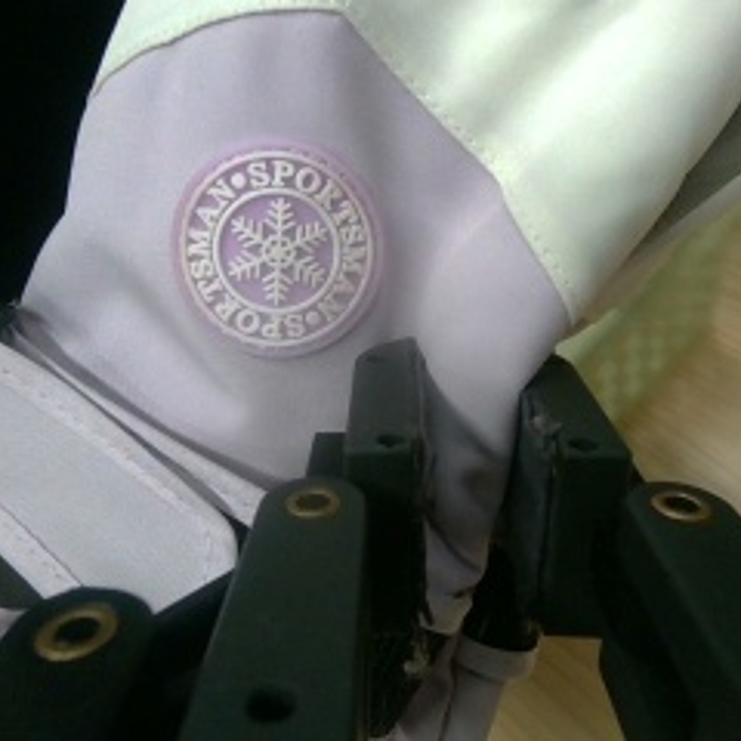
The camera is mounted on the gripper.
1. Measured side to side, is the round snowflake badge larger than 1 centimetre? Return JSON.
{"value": true}
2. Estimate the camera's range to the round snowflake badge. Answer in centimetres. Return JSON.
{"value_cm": 9.1}
